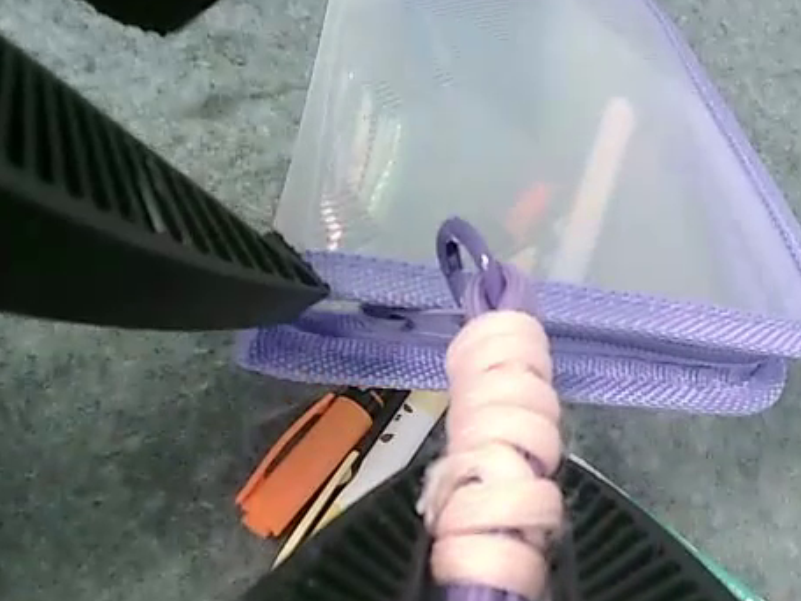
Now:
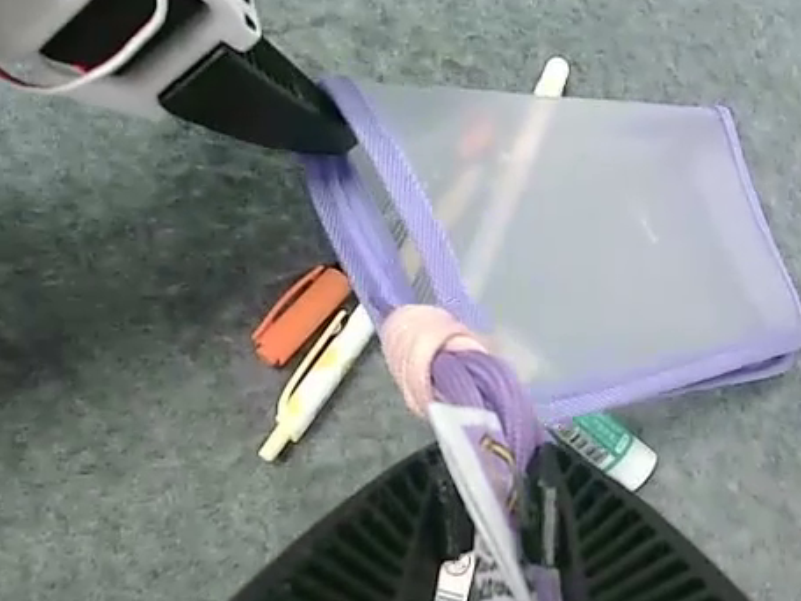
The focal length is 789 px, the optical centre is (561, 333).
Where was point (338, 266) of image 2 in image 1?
[350, 393]
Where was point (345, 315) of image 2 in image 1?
[357, 457]
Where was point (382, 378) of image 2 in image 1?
hidden
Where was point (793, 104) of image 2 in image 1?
out of view
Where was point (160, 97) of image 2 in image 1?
moved
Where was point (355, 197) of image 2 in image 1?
moved
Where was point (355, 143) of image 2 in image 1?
moved
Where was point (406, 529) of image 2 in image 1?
on the gripper
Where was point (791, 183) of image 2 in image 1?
out of view
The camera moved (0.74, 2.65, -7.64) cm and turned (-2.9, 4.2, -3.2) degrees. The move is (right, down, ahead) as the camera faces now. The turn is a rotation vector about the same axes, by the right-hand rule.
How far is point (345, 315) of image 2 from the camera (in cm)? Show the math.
Same point in image 1: (357, 457)
Lens distortion: small
Without the rotation = (357, 457) rotated by (2.9, -4.2, 3.2) degrees = (290, 405)
Parallax in y = 405 - 315 = 90 px
Pixels from centre = 405 - 333 = 72 px
Depth = (focal length · move down - pixels from centre · move ahead) / parallax = (789 · 2.65 - 72 · (-7.64)) / 90 = (2090.85 - (-550.08)) / 90 = 2640.93 / 90 = 29.3 cm
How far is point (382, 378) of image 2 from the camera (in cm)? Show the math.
Same point in image 1: hidden, so can't triangulate
Estimated depth ≈ 29.2 cm
